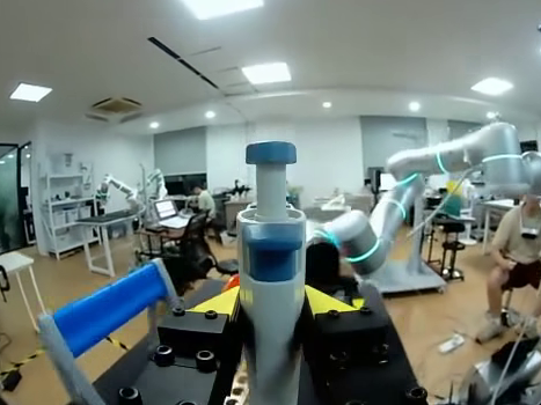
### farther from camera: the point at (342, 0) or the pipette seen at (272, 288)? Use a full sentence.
Of the point at (342, 0) and the pipette seen at (272, 288), the one with the larger depth is the point at (342, 0).

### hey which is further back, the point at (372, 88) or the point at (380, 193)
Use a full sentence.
Depth comparison of the point at (372, 88) and the point at (380, 193): the farther is the point at (380, 193).

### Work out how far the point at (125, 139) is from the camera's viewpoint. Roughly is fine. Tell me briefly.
The point at (125, 139) sits 5.2 metres from the camera.

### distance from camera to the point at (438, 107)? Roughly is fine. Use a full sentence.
The distance from the camera to the point at (438, 107) is 3.9 metres.

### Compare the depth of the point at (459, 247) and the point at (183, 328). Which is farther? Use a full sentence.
Comparing how far the point at (459, 247) and the point at (183, 328) are from the camera, the farther is the point at (459, 247).

